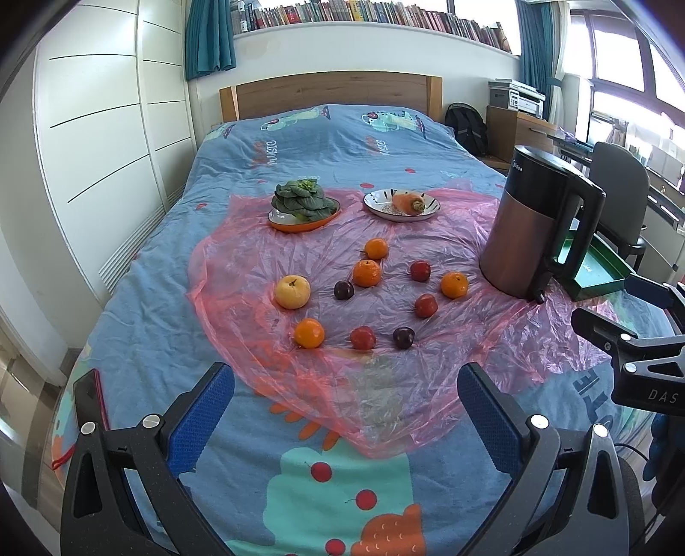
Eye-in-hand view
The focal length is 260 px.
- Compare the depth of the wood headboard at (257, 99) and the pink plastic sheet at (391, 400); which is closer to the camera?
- Pretty sure it's the pink plastic sheet.
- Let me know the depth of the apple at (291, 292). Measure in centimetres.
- It's about 37.2 cm away.
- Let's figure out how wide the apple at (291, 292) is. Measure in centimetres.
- Roughly 5.3 cm.
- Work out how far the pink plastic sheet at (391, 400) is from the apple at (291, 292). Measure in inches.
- roughly 7.9 in
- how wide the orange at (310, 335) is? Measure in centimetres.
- That'd be about 3.9 cm.
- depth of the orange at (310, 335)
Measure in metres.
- Around 0.324 m.
